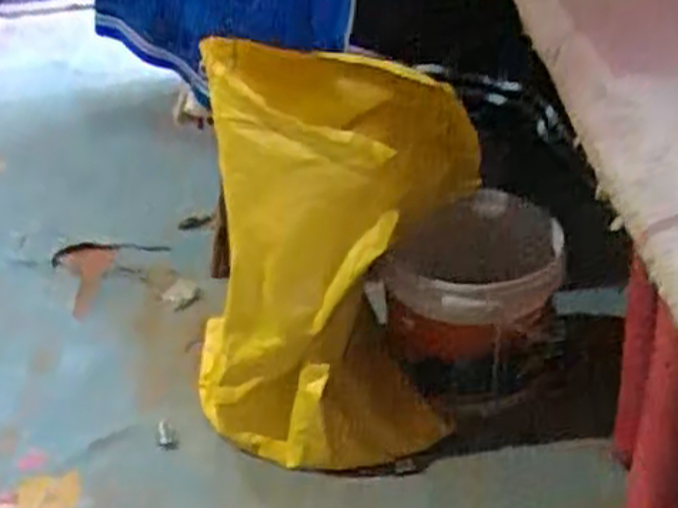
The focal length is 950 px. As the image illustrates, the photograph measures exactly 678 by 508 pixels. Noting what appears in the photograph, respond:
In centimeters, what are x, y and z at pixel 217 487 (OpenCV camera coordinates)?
(-13.2, 25.5, 103.6)

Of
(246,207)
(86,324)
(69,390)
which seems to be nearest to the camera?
(246,207)

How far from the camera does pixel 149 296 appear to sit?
1.29m

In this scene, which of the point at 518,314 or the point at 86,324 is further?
the point at 86,324

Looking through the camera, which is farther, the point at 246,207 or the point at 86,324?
the point at 86,324

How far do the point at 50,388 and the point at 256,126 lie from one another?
1.525 feet

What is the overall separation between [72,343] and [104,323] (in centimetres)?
5.0

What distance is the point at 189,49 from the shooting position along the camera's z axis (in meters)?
1.01

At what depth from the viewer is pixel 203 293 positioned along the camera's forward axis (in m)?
1.29

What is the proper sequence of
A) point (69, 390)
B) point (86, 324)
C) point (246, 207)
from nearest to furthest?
point (246, 207) → point (69, 390) → point (86, 324)

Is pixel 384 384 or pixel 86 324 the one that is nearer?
pixel 384 384

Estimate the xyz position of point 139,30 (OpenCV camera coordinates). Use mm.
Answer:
(-243, -271, 1152)

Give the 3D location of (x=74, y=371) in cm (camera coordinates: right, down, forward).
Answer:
(-33.8, 15.1, 121.3)

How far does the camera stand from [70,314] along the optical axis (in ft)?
4.36

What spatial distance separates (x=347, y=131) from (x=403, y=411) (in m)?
0.31

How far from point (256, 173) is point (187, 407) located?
1.132 ft

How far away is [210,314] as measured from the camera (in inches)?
49.64

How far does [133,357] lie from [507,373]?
0.49 metres

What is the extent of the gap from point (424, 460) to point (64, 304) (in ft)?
1.93

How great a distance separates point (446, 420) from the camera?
1.06 metres

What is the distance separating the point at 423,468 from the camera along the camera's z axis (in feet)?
3.37

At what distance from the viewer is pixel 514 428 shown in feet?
3.48

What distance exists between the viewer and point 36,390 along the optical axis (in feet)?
3.87
